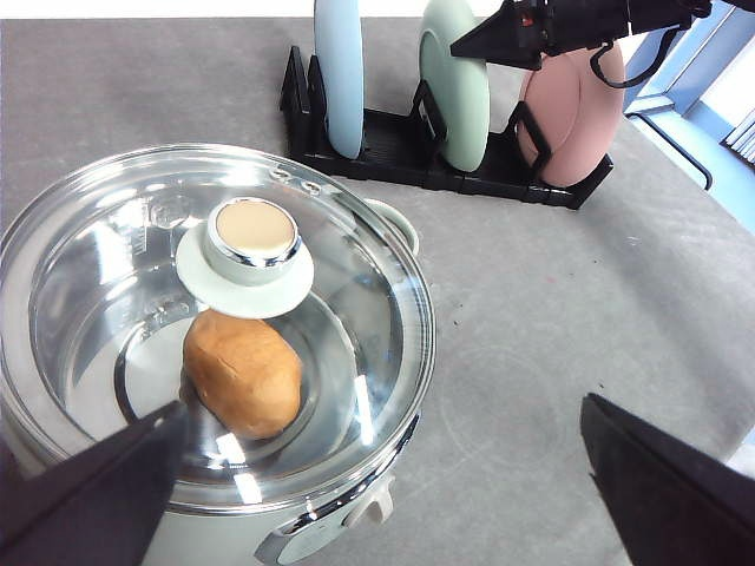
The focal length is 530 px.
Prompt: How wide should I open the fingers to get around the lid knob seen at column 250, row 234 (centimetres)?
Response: 6.0 cm

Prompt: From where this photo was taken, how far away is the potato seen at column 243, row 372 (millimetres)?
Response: 325 mm

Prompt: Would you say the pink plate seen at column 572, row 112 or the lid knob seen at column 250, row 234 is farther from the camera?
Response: the pink plate

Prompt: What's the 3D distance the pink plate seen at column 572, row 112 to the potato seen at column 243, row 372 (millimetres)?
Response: 498 mm

